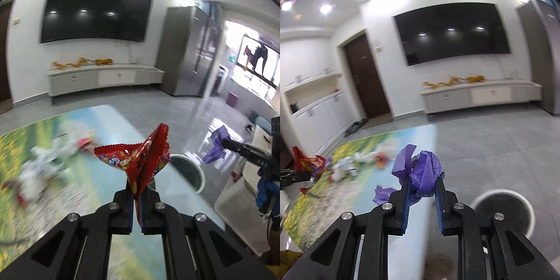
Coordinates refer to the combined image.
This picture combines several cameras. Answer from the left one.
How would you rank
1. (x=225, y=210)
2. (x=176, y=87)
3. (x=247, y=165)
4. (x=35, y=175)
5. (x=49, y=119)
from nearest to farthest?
(x=35, y=175) → (x=49, y=119) → (x=247, y=165) → (x=225, y=210) → (x=176, y=87)

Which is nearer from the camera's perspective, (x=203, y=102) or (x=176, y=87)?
(x=176, y=87)

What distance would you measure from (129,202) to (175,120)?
151.2 cm

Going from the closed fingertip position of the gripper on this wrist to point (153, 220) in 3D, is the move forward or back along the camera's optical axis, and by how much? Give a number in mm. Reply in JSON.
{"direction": "back", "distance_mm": 59}

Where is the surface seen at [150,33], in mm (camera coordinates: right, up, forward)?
(198, 1827, 1713)

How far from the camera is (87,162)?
30.1 centimetres

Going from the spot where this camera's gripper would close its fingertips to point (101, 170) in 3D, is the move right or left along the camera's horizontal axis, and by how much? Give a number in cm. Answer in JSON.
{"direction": "left", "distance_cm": 8.6}

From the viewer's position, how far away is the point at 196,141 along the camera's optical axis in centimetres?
127.0

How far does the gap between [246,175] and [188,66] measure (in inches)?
79.59

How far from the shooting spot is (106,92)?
1.811m

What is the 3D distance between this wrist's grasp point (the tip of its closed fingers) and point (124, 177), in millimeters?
169

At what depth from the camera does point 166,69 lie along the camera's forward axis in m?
2.055

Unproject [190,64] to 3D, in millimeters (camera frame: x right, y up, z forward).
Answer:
(837, 1272, 1844)

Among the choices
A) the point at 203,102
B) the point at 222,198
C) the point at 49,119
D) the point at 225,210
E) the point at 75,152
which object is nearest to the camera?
the point at 75,152

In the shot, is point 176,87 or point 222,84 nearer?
point 176,87

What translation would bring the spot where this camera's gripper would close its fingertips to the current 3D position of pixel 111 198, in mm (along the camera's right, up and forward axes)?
(-54, -78, 116)

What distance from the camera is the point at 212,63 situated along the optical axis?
2128mm

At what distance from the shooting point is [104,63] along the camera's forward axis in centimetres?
158.0

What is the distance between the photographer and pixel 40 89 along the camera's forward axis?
1.350 m

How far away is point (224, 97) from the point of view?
3237 mm

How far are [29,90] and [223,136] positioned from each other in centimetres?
207.5

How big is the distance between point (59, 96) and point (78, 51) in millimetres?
691

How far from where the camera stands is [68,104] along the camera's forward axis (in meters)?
1.416

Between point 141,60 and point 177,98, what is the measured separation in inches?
36.22

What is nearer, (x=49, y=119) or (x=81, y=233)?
(x=81, y=233)

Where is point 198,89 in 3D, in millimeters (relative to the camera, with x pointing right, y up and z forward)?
(1209, 1064, 2420)

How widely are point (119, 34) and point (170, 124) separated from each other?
149.1 cm
